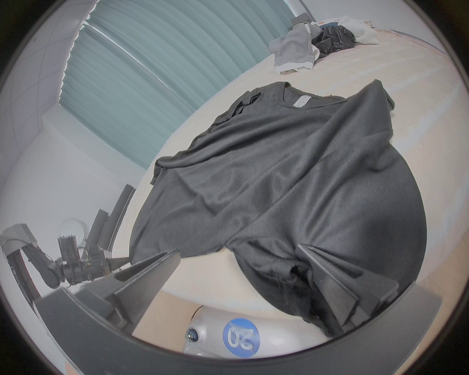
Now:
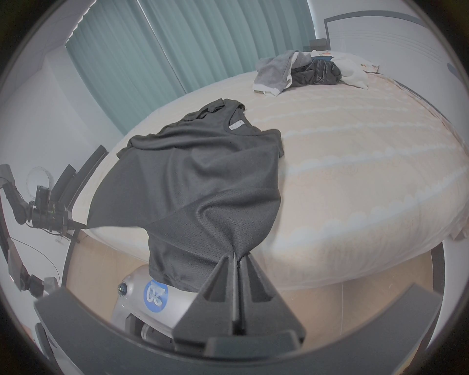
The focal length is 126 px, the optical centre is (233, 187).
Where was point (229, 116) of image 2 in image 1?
[280, 97]
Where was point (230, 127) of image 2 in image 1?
[296, 106]
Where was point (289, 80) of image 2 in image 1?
[316, 51]
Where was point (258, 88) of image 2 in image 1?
[287, 67]
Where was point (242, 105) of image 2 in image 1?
[289, 83]
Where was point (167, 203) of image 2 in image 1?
[278, 229]
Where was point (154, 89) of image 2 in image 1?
[161, 117]
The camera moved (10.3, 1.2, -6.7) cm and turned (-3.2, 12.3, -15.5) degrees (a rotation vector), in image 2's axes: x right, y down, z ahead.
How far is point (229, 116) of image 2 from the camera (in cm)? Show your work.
Same point in image 1: (280, 97)
Lens distortion: too large to triangulate
Depth ≈ 28.5 cm
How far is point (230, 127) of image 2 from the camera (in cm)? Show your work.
Same point in image 1: (296, 106)
Lens distortion: too large to triangulate
Depth ≈ 25.2 cm
